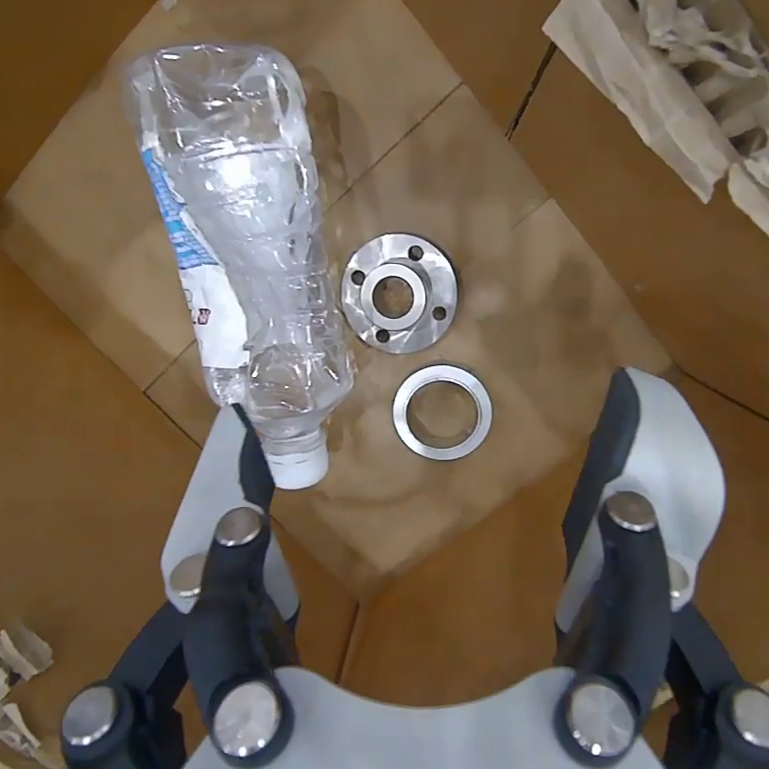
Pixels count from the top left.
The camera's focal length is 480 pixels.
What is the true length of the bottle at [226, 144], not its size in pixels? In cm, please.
18.3

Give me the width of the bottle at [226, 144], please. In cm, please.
6.1

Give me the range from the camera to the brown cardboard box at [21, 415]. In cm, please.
19.2

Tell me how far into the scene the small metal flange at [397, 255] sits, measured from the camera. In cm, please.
22.5

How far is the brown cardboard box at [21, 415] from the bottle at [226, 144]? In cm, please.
14.1

